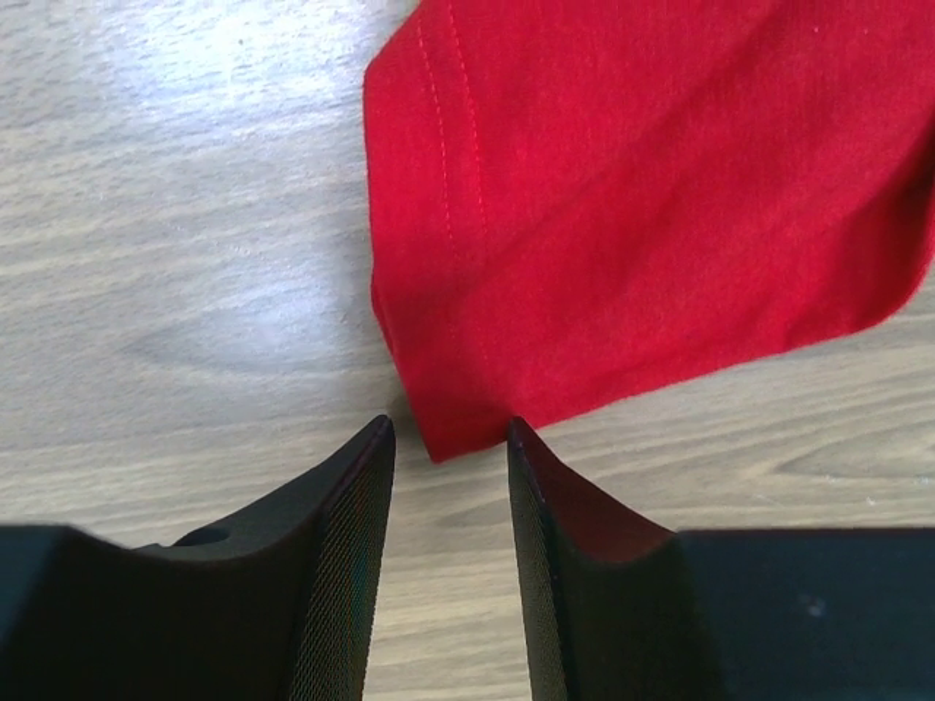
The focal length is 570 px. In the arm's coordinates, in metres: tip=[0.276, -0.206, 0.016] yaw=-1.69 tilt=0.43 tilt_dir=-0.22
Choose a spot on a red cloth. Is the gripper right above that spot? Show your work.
Red cloth: at (631, 197)
Going straight down, the gripper lands at: (446, 428)
Error right in the picture ≈ 0.041 m
Error up in the picture ≈ 0.058 m
Picture right, in the arm's axes = (cos(yaw), sin(yaw)) = (cos(-1.69), sin(-1.69)) = (-0.119, -0.993)
Picture up, in the arm's axes = (-sin(yaw), cos(yaw)) = (0.993, -0.119)
Move = error right × picture right + error up × picture up = 0.041 × (-0.119, -0.993) + 0.058 × (0.993, -0.119) = (0.053, -0.048) m
New position = tip + move = (0.276, -0.206) + (0.053, -0.048) = (0.329, -0.254) m
Length of the move = √(0.053² + (-0.048)²) = 0.072 m
Lined up (within 0.02 m)? 0.072 ≥ 0.02, so no
